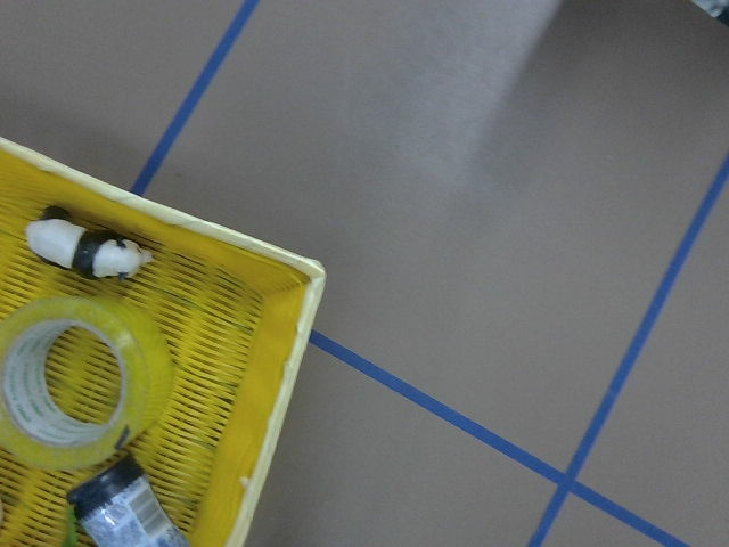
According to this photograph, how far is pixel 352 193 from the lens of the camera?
424mm

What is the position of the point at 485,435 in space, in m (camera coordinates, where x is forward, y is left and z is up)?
(0.424, -0.098, -0.132)

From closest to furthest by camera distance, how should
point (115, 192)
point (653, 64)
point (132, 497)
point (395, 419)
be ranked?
point (115, 192)
point (132, 497)
point (395, 419)
point (653, 64)

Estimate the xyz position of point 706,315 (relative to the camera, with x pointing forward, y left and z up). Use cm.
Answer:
(44.5, -29.1, -3.7)

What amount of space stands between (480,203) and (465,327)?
103 millimetres

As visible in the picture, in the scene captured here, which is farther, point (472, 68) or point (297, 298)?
point (472, 68)

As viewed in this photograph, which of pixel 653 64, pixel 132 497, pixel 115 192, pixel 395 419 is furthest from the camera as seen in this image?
pixel 653 64

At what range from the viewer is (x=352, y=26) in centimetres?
43.1

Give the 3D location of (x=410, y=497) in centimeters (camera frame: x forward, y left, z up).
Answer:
(41.6, -3.6, -17.9)

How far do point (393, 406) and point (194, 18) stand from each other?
0.348 m

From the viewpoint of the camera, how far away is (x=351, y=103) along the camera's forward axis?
16.83 inches

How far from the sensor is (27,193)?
0.379 metres

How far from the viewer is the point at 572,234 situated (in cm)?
43.8

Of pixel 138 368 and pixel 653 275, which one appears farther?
pixel 653 275

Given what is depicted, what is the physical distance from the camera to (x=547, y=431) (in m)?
0.429

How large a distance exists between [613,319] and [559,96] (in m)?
0.193

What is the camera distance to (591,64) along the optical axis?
0.447m

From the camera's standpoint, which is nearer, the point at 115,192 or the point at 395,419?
the point at 115,192

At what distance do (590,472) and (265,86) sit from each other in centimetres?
41.1

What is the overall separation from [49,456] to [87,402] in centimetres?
5.3

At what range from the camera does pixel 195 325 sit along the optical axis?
39.7cm

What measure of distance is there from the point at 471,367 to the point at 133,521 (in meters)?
0.263

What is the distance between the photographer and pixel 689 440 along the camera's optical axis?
17.27 inches
